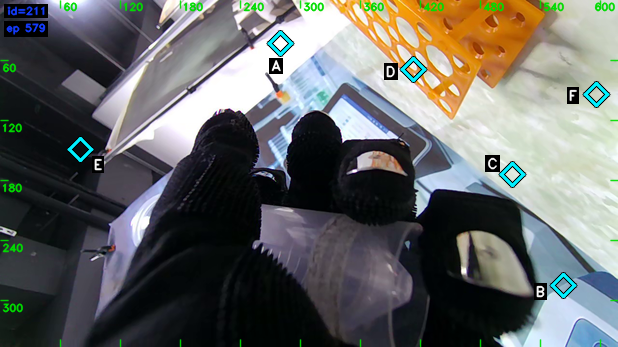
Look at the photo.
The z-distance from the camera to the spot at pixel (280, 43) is 1283 mm.
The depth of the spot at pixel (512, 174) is 349 mm.
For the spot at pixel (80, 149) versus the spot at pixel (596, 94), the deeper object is the spot at pixel (80, 149).
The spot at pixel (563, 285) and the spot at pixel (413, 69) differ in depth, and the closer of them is the spot at pixel (413, 69).
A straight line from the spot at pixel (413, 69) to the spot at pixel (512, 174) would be 219 mm long.
